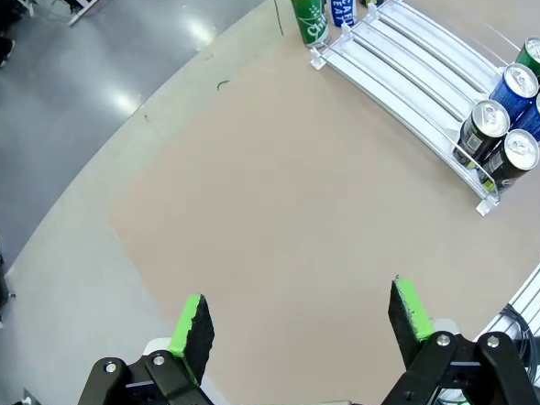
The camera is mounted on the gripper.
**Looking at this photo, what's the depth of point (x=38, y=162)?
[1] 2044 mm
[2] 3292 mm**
[1]

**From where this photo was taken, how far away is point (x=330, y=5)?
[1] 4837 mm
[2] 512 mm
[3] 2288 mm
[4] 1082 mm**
[2]

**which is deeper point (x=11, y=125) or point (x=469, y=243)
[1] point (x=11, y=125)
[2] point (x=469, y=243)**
[1]

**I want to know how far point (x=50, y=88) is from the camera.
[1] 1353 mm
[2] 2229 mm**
[2]

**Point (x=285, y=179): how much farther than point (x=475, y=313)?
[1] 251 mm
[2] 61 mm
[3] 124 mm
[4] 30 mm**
[3]

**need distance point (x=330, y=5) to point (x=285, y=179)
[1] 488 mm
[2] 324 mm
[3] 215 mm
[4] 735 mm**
[2]

